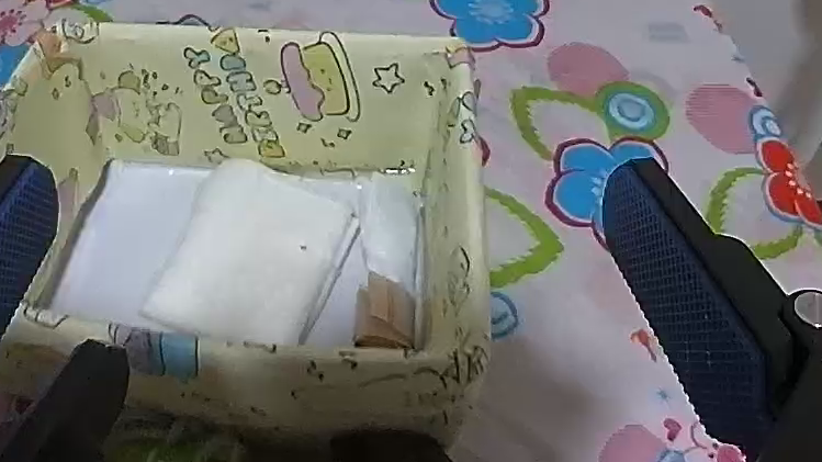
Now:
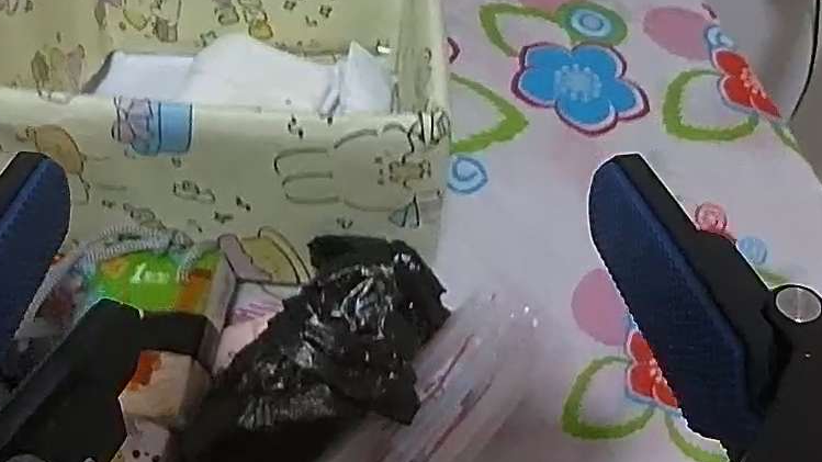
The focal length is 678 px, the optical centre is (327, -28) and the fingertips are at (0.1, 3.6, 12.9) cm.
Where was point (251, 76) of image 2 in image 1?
[262, 216]
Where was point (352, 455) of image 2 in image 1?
out of view
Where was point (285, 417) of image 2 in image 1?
out of view
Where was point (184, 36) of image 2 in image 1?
[187, 151]
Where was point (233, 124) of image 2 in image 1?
[244, 363]
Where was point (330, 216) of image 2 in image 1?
[352, 422]
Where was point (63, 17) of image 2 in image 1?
[50, 143]
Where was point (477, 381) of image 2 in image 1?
out of view
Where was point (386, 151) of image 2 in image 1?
[416, 388]
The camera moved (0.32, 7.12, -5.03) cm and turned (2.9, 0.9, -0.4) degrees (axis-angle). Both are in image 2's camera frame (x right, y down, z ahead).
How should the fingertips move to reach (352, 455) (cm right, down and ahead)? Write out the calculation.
Same point in image 1: out of view, so can't triangulate
Estimated depth: about 17.4 cm
Right of the camera: about 0.8 cm
Down from the camera: about 15.2 cm
Offset = (right, down, depth) - fingertips = (0.8, 15.2, 17.4) - (0.1, 3.6, 12.9) = (0.7, 11.6, 4.5) cm
Would the fingertips close on that exact spot? no
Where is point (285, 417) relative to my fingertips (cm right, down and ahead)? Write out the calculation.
Same point in image 1: out of view, so can't triangulate
Estimated depth: about 17.8 cm
Right of the camera: about -1.3 cm
Down from the camera: about 13.9 cm
Offset = (right, down, depth) - fingertips = (-1.3, 13.9, 17.8) - (0.1, 3.6, 12.9) = (-1.4, 10.3, 4.9) cm
Would the fingertips close on that exact spot? no
